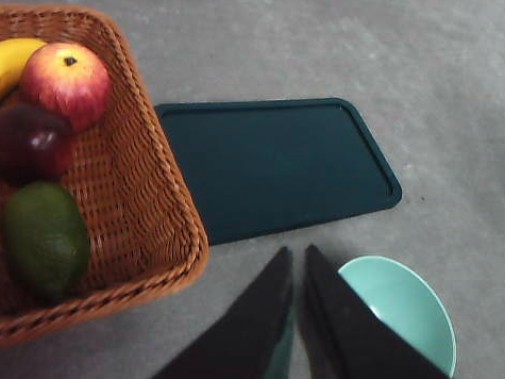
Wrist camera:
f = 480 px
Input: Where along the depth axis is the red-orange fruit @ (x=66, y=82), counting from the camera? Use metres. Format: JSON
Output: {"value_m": 0.390}
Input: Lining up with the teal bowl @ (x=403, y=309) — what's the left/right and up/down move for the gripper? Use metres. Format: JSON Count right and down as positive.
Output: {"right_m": 0.095, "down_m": 0.228}
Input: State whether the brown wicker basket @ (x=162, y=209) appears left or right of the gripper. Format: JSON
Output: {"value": "left"}
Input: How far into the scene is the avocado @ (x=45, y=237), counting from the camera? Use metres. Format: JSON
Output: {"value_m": 0.324}
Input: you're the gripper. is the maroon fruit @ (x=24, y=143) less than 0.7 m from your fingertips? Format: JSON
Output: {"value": true}
